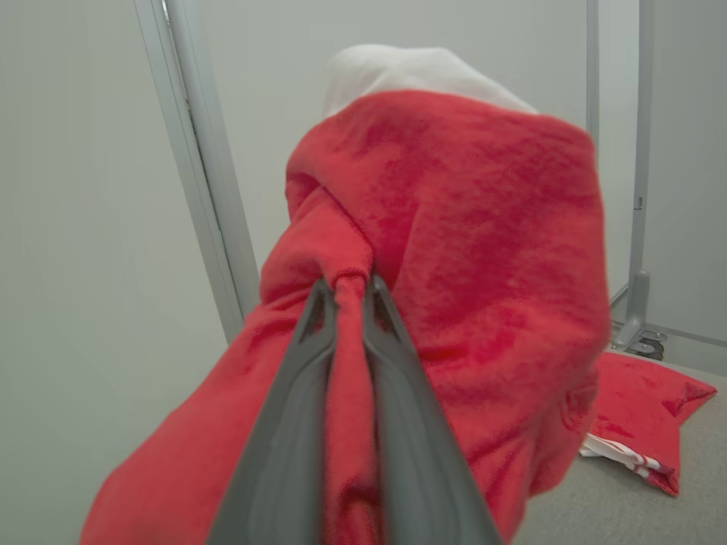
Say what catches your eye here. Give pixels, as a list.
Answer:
- red garment (480, 228)

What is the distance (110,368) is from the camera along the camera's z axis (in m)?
0.442

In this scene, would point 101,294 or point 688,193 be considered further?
point 688,193

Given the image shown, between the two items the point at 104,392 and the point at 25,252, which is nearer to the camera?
the point at 25,252

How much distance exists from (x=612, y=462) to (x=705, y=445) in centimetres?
10.5

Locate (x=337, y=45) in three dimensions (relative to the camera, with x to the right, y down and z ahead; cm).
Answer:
(-3.9, -34.3, 54.8)

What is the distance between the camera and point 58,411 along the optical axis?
0.417 metres

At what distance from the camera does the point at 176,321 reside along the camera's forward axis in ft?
1.568

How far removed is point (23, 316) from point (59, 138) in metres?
0.196

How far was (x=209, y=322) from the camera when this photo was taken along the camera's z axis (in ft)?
1.655

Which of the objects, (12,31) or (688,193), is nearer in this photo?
(12,31)

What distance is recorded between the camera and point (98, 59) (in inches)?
15.49

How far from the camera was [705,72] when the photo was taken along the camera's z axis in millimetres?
761

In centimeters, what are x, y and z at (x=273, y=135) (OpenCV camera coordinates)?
(-12.7, -19.2, 51.6)

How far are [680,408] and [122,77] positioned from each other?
0.736 m

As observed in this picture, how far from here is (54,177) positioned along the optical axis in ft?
1.265

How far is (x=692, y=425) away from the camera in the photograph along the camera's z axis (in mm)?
414

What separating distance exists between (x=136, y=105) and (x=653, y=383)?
699 millimetres
